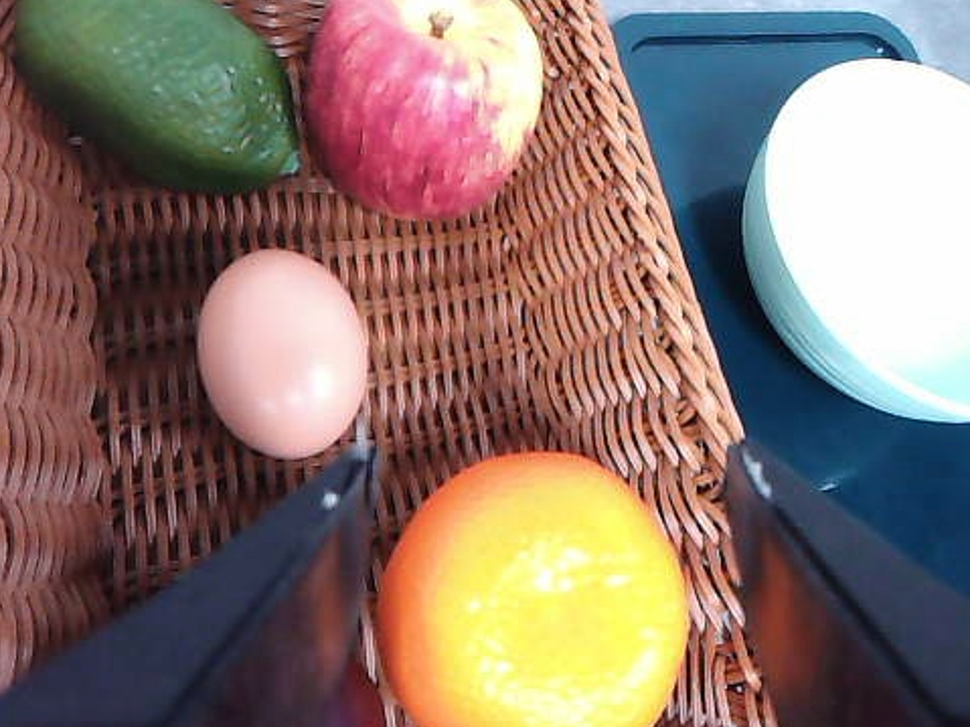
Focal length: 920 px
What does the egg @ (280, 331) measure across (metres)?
0.044
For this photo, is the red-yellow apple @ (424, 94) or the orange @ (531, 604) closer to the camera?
orange
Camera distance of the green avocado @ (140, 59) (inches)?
9.8
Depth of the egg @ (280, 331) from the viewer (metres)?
0.244
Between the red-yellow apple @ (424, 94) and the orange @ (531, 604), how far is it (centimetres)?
13.6
